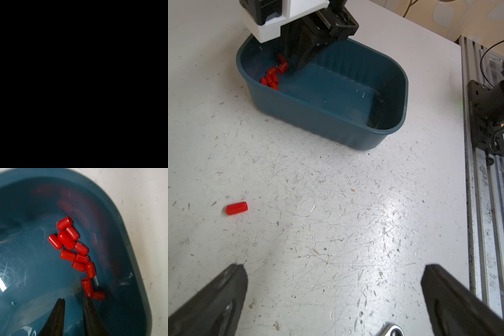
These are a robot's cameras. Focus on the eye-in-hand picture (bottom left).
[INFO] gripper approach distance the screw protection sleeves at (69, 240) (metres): 0.043
